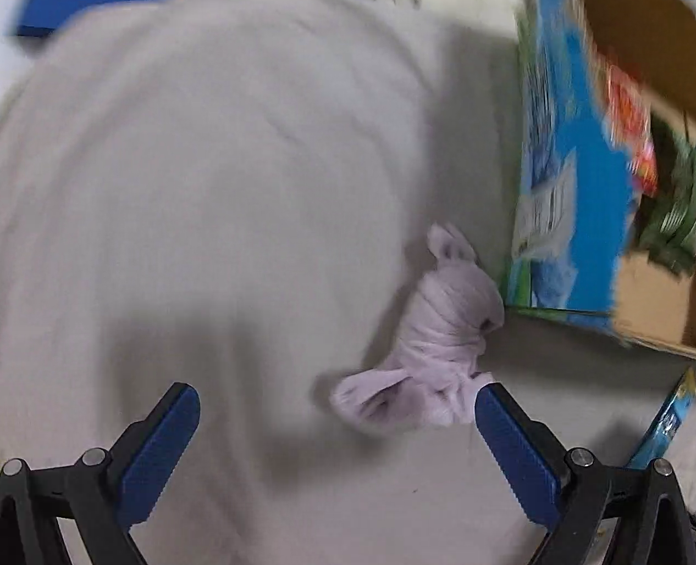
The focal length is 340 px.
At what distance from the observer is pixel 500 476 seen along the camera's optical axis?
15.7cm

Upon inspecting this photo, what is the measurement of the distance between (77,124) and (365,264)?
0.925 feet

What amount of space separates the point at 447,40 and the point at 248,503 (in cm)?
33.6

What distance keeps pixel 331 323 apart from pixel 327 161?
0.302 feet

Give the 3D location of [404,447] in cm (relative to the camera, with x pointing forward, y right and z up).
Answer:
(16.3, 3.1, -8.8)

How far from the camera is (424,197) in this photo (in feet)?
0.594

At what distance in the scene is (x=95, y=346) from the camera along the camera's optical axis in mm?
179

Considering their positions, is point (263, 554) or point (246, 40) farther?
point (246, 40)

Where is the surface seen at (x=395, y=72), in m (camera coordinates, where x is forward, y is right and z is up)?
(0.193, 0.033, 0.140)

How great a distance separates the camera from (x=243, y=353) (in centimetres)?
17.4

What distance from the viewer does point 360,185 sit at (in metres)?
0.184

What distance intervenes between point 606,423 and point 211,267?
26.6 cm

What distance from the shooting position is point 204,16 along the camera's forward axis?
21.1 cm

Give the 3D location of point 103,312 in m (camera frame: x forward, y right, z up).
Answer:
(0.182, -0.162, -0.019)

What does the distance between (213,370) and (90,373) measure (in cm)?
10.2

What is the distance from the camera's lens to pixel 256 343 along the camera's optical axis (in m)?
0.175

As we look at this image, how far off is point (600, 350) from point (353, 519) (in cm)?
17.8

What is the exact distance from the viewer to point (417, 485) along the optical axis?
0.523 ft

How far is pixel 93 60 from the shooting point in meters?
0.208

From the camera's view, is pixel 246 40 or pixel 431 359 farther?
pixel 246 40
